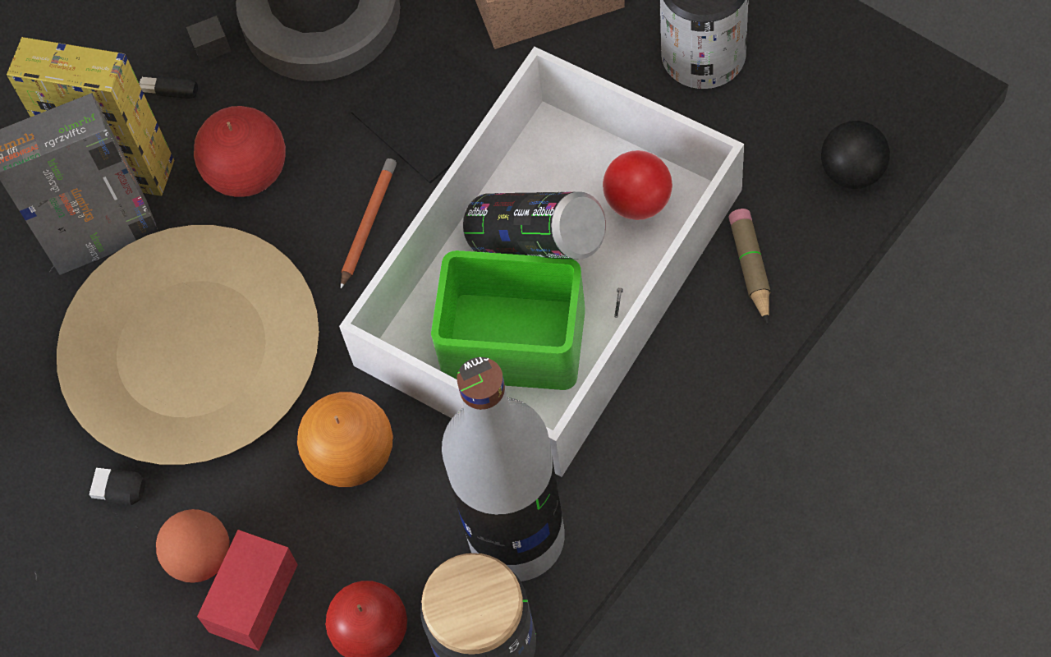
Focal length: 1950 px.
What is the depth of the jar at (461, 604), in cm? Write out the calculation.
True size ~ 7.7 cm
Edges: (421, 604), (528, 604)
Size in pixels = 528 - 421 = 107 px
Depth = focal length * true size / size in pixels = 1950 * 7.7 / 107 = 140.3 cm
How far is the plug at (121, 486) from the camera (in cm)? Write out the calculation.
True size ~ 4.3 cm
Edges: (92, 483), (143, 489)
Size in pixels = sqrt((143 - 92)**2 + (489 - 483)**2) = 51 px
Depth = focal length * true size / size in pixels = 1950 * 4.3 / 51 = 164.4 cm
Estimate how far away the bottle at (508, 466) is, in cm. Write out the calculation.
True size ~ 7.3 cm
Edges: (449, 479), (552, 458)
Size in pixels = sqrt((552 - 449)**2 + (479 - 458)**2) = 105 px
Depth = focal length * true size / size in pixels = 1950 * 7.3 / 105 = 135.6 cm
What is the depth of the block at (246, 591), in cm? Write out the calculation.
True size ~ 8.0 cm
Edges: (226, 638), (269, 541)
Size in pixels = sqrt((269 - 226)**2 + (638 - 541)**2) = 106 px
Depth = focal length * true size / size in pixels = 1950 * 8.0 / 106 = 147.2 cm
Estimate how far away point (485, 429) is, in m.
1.306
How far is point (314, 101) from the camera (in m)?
1.730
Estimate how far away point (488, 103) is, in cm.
171.2
